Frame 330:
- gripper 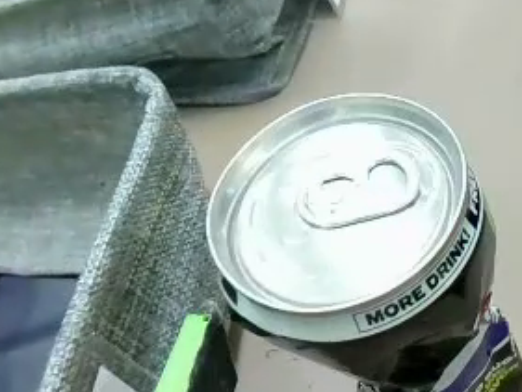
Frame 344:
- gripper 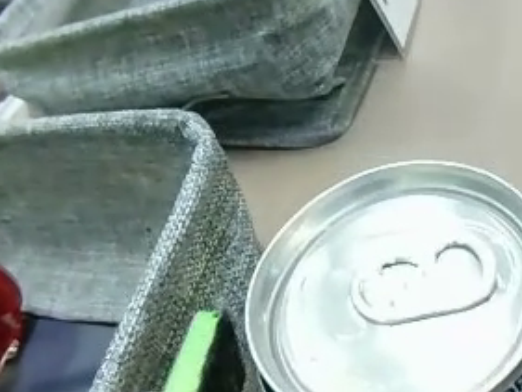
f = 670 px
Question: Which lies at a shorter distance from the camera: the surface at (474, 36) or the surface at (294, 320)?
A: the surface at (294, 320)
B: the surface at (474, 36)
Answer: A

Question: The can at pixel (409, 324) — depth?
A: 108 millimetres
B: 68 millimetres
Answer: A

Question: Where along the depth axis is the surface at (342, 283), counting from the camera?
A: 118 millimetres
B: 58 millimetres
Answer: A

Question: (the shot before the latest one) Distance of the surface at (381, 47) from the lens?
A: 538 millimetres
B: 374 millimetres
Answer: B

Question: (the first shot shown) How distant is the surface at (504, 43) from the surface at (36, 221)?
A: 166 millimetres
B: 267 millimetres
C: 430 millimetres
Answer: B

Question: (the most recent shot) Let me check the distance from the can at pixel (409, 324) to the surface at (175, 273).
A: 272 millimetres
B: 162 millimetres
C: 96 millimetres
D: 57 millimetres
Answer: C

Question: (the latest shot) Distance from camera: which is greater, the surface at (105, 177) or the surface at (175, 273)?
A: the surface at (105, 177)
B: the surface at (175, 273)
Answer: A

